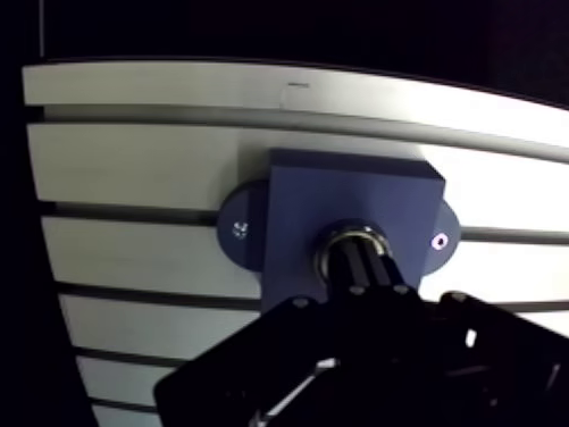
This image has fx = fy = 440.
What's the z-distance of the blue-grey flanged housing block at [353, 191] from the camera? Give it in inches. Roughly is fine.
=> Close to 7 inches.
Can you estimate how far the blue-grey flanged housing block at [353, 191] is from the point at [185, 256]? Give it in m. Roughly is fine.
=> I'd say 0.09 metres.
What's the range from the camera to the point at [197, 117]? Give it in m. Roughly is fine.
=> 0.19 metres from the camera.
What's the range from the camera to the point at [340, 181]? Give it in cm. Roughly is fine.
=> 18 centimetres or so.
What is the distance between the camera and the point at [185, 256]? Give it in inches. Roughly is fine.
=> Roughly 8 inches.
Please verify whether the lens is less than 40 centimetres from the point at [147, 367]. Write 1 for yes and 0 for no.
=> 1
